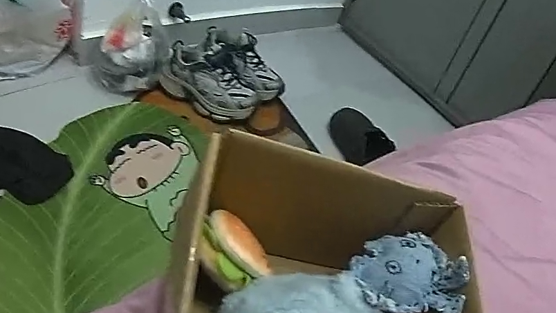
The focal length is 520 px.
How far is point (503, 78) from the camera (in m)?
1.39
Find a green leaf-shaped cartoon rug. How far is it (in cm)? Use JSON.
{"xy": [75, 221], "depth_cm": 83.2}
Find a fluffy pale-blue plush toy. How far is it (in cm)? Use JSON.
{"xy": [307, 311], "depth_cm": 25.7}
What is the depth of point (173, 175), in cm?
99.1
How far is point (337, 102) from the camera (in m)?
1.39
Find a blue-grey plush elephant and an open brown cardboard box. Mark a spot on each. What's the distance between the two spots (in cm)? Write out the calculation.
Blue-grey plush elephant: at (407, 273), depth ~ 29.0 cm
Open brown cardboard box: at (473, 297), depth ~ 27.6 cm
Offset in the image plane ~ 3.7 cm
Depth offset = 29.0 - 27.6 = 1.4 cm
Straight-line distance = sqrt(offset in the image plane**2 + depth offset**2) = sqrt(3.7**2 + 1.4**2) = 4.0 cm
